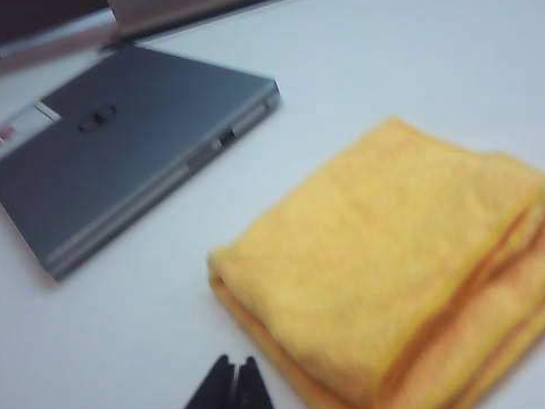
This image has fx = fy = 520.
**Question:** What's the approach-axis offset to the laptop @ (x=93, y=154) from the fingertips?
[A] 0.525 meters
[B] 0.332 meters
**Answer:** B

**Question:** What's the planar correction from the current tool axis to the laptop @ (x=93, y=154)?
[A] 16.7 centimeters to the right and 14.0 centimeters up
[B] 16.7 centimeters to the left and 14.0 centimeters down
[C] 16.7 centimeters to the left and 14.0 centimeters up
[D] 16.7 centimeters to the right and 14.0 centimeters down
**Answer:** B

